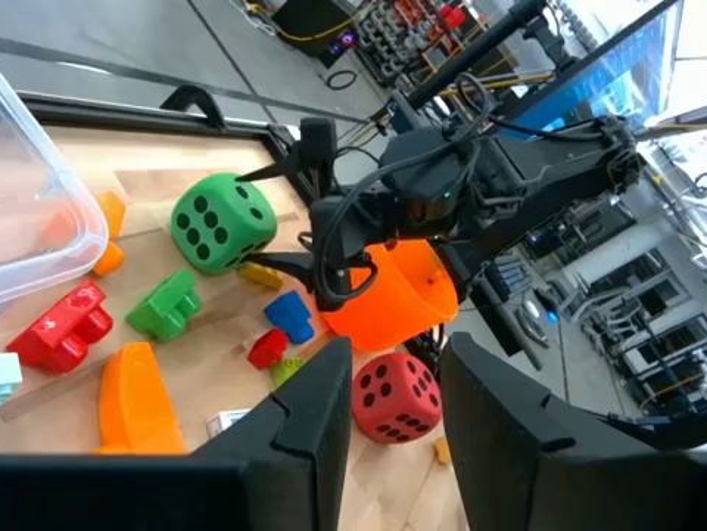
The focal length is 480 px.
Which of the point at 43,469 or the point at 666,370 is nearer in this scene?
the point at 43,469

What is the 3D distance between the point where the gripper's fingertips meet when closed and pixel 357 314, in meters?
0.488

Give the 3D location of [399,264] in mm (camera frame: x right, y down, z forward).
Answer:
(69, -1, 714)

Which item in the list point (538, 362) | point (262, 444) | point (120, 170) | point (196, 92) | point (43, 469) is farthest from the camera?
point (538, 362)

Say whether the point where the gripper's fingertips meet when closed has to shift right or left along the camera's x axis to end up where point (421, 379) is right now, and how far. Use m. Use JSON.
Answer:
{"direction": "right", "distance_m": 0.072}

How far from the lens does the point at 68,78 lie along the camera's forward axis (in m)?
1.985

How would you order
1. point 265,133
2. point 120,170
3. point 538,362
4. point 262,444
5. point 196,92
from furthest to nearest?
point 538,362
point 265,133
point 196,92
point 120,170
point 262,444

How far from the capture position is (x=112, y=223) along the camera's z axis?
403 mm

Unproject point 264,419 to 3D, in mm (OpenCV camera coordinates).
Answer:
(-13, 22, 67)

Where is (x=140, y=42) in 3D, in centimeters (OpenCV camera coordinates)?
(-118.0, -123.6, 262.9)

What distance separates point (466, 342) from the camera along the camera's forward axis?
0.098 meters

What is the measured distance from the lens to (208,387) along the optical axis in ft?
1.381

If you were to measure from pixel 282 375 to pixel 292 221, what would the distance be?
0.964 ft

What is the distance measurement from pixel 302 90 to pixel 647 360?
14.714 ft

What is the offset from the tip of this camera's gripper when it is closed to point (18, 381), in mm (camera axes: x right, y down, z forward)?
(-205, 47, 165)

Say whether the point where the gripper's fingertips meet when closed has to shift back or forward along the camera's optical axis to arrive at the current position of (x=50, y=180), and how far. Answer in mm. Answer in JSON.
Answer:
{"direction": "forward", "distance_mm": 121}

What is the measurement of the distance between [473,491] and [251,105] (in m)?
3.484

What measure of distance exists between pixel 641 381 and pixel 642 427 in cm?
522.8

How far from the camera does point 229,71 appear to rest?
10.977 ft

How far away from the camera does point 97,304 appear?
1.137 ft

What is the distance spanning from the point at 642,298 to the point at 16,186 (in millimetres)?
5857

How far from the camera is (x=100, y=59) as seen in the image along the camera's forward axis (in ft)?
7.372

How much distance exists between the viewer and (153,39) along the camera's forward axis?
2761 millimetres

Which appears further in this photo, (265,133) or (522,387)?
(265,133)

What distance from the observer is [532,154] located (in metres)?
0.476

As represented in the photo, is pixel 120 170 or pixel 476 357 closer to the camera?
pixel 476 357

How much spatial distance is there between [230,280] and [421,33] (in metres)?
5.730
